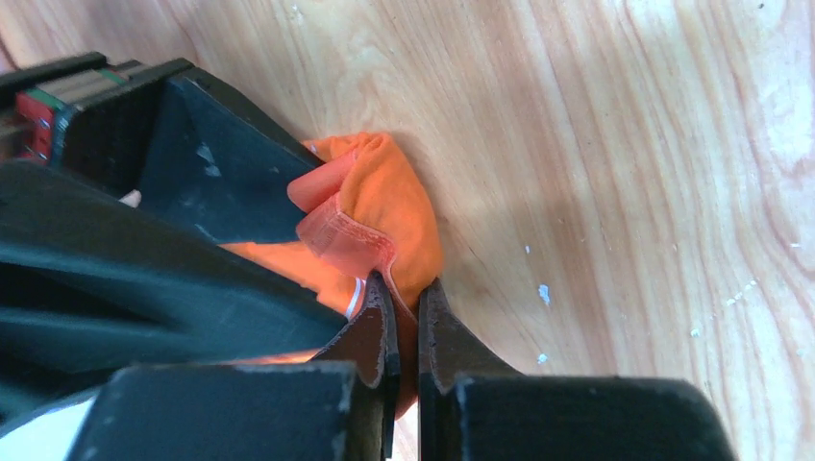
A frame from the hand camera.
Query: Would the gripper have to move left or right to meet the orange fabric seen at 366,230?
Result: left
